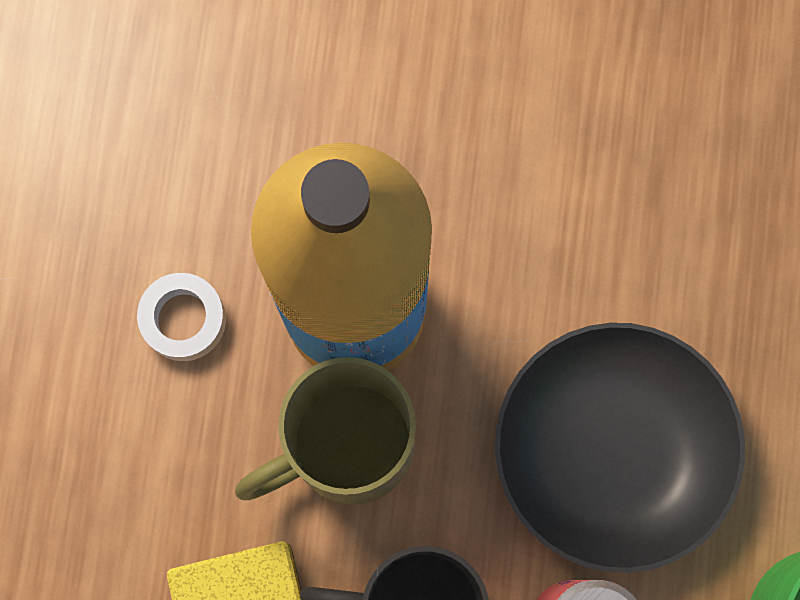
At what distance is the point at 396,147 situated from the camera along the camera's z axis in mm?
1041

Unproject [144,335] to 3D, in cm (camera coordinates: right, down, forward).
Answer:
(-15.6, 2.2, 100.1)

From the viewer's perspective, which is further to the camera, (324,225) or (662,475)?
(662,475)

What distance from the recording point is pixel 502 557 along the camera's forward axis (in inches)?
39.24

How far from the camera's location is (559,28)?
3.459ft

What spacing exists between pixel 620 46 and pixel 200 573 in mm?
425

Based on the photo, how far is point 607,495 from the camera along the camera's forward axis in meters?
0.999

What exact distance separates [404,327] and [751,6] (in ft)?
1.135

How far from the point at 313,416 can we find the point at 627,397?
19.4cm

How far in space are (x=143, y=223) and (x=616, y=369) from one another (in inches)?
12.21

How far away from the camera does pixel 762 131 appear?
3.420ft

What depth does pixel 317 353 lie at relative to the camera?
0.932m

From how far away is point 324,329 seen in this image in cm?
82.4

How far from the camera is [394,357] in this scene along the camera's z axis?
3.196 ft

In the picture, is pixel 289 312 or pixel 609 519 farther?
pixel 609 519

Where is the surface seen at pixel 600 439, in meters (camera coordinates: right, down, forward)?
(0.123, 0.086, 1.005)
